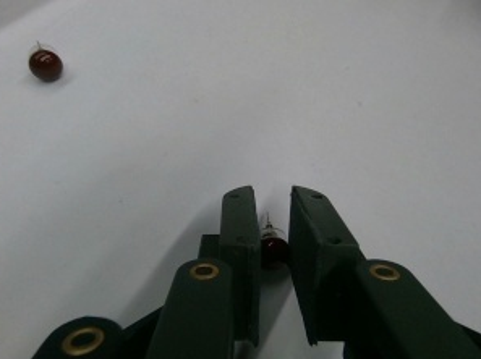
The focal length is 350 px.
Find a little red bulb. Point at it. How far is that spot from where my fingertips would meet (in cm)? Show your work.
Where the fingertips would meet: at (271, 217), depth ≈ 11.4 cm
Little red bulb: at (44, 60), depth ≈ 13.1 cm
Forward = object depth - fingertip depth = 13.1 - 11.4 = 1.7 cm
Right of the fingertips ≈ -8.3 cm
Down from the fingertips ≈ -5.8 cm
Distance = √(forward² + right² + down²) = √(1.7² + (-8.3)² + (-5.8)²) = 10.3 cm
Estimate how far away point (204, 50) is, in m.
0.16
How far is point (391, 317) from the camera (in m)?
0.06
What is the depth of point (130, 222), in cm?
11.5
